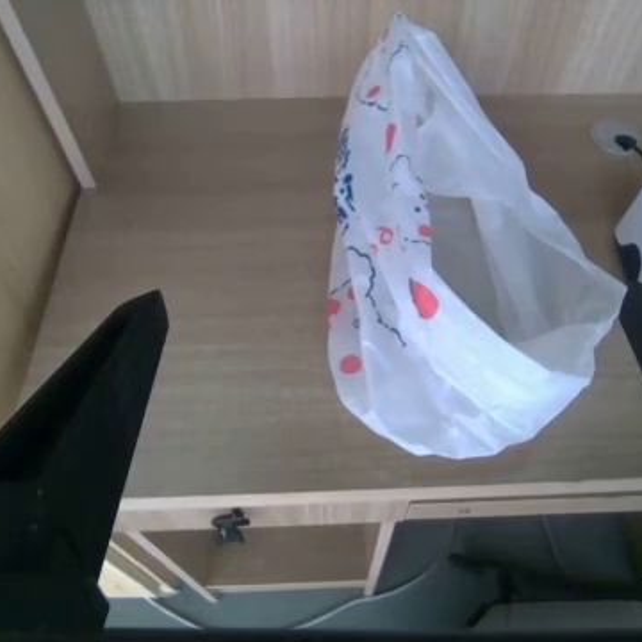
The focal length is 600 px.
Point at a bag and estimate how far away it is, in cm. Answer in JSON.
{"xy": [473, 357], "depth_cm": 38.2}
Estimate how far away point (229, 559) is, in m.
0.98
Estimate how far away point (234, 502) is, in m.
0.44
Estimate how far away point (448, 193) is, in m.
0.56
